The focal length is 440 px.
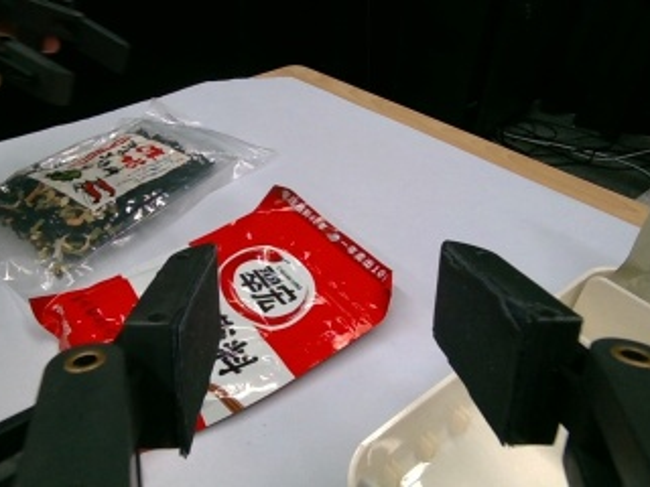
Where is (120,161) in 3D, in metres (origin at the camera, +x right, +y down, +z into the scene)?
(-0.204, -0.082, 0.425)

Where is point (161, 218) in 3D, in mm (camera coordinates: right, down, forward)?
(-146, -23, 382)

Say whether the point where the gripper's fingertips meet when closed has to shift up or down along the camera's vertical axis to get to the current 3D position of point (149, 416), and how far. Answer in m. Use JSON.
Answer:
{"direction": "down", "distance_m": 0.019}

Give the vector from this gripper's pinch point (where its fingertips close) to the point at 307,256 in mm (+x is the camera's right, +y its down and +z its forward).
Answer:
(-14, 1, 228)

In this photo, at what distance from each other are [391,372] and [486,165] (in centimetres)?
28.0

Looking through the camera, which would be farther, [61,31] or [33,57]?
[61,31]

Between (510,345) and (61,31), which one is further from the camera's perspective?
(61,31)

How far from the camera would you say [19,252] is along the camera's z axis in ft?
1.097

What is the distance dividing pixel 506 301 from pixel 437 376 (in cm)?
21.8

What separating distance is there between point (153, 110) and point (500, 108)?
1.625m

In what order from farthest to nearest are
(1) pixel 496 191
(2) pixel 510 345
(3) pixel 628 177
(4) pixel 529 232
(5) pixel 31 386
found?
(3) pixel 628 177
(1) pixel 496 191
(4) pixel 529 232
(5) pixel 31 386
(2) pixel 510 345

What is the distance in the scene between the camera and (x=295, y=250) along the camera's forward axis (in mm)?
346

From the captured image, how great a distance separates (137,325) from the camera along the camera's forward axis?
0.217ft

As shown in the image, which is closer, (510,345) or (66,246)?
(510,345)

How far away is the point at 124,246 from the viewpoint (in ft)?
1.161

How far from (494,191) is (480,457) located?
26.7 cm

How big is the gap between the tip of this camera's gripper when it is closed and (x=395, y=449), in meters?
0.134

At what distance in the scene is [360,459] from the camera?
185mm

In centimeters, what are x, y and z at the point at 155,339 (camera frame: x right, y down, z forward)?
(-2.6, 1.5, 6.6)

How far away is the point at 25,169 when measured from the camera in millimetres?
411

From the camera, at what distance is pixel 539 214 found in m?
0.409

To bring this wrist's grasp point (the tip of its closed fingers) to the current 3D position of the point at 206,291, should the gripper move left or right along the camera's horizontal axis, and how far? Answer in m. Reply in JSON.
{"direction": "left", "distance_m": 0.023}

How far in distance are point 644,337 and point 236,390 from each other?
0.743ft

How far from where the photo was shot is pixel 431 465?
0.760 ft

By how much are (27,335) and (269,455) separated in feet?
0.629

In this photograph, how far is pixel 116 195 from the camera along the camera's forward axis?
378 millimetres

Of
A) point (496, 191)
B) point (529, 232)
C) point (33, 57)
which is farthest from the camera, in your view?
point (496, 191)
